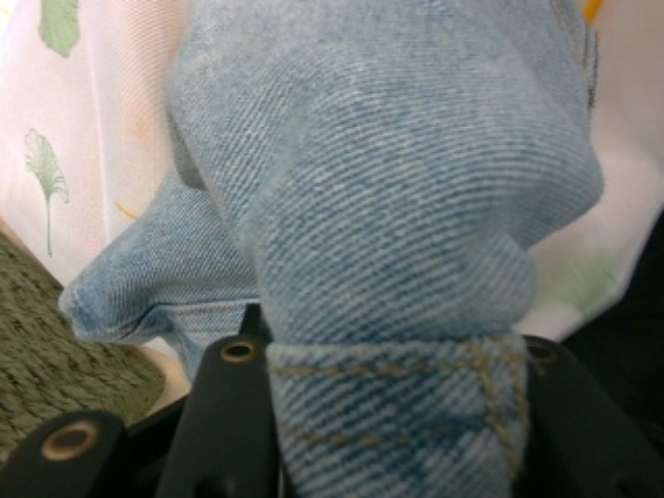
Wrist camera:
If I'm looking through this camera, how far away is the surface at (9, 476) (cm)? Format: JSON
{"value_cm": 5.5}
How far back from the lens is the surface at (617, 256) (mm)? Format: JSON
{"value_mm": 240}
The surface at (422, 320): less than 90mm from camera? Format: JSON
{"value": true}
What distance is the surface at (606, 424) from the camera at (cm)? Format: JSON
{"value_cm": 6.5}
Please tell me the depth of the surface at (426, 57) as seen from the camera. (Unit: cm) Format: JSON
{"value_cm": 7.0}
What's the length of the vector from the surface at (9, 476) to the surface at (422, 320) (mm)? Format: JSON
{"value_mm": 56}
